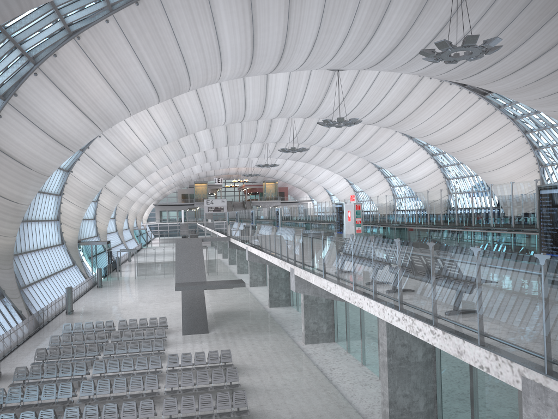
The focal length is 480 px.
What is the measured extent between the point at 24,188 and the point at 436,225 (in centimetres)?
2283

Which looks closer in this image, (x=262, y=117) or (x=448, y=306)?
(x=448, y=306)

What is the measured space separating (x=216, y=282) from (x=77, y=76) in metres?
12.8

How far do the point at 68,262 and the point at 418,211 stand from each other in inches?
1395

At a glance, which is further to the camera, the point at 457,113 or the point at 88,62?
the point at 457,113

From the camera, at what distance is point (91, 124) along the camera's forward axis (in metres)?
28.3

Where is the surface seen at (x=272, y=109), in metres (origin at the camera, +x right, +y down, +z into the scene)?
(-0.68, -10.02, 48.41)

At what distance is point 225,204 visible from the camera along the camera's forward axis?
3332 centimetres

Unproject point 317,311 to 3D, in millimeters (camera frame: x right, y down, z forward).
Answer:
(1928, 5127, 24248)

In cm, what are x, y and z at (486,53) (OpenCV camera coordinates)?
(1043, -783, 2432)

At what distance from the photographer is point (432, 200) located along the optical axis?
60.1 feet

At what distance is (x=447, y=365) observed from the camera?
14.0 meters

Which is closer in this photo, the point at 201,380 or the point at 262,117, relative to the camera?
the point at 201,380

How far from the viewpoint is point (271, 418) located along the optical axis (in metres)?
15.3

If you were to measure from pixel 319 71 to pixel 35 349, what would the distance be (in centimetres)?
3175

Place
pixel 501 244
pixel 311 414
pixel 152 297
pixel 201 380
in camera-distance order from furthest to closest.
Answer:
pixel 152 297 → pixel 201 380 → pixel 311 414 → pixel 501 244

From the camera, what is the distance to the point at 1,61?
69.0ft

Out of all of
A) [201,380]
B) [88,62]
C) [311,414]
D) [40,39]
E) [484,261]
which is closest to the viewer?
[484,261]

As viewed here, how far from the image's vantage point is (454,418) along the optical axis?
13.7 metres

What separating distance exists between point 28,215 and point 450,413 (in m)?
31.7

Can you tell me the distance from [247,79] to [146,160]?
2456 cm

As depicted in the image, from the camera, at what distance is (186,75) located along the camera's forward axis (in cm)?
2893

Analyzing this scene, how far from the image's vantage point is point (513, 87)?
36.6m
